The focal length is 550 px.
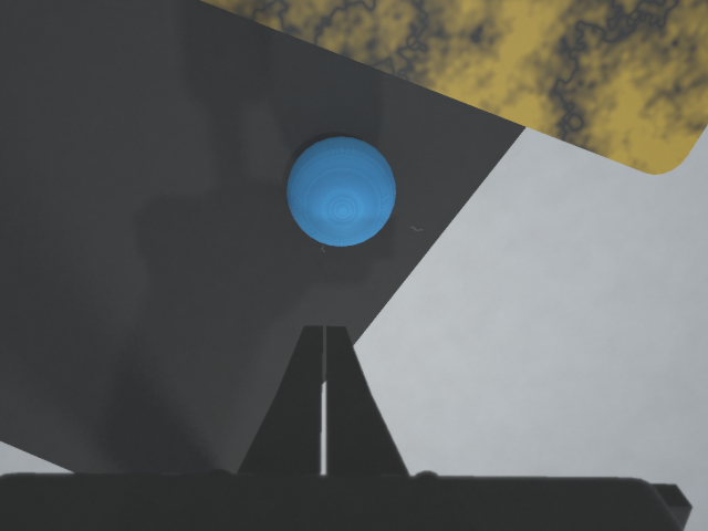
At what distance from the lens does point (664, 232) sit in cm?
116.2

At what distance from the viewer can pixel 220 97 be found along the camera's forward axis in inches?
11.58

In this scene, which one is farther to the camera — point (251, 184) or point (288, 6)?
point (251, 184)

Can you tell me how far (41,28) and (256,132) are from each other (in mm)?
119

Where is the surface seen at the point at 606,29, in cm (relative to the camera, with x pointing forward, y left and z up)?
(28.9, -12.8, 12.0)

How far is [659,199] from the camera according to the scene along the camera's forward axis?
1130mm

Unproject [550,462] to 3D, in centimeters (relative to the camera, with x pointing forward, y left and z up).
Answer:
(142.2, -49.2, -49.7)

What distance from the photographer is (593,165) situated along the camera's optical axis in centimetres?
109.4

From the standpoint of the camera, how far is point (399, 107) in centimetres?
30.1

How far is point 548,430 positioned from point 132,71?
1.338 meters

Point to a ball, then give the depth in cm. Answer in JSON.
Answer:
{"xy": [341, 191], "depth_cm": 26.2}

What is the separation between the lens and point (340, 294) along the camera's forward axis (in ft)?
1.143

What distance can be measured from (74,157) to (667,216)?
45.39 inches

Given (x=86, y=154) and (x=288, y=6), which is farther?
(x=86, y=154)

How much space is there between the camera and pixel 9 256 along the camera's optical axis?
327 mm

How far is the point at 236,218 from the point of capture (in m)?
0.324

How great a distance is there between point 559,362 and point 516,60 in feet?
3.663
